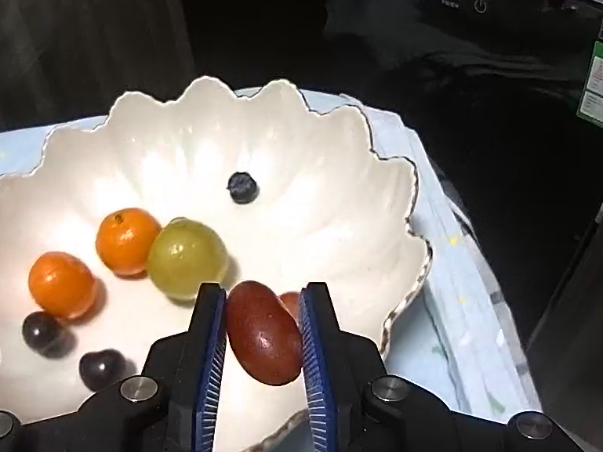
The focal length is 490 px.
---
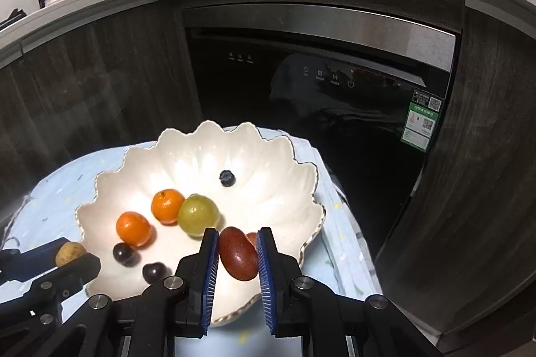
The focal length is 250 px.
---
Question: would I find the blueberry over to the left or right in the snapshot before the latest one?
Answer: left

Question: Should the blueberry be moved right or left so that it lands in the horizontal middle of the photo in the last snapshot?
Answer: right

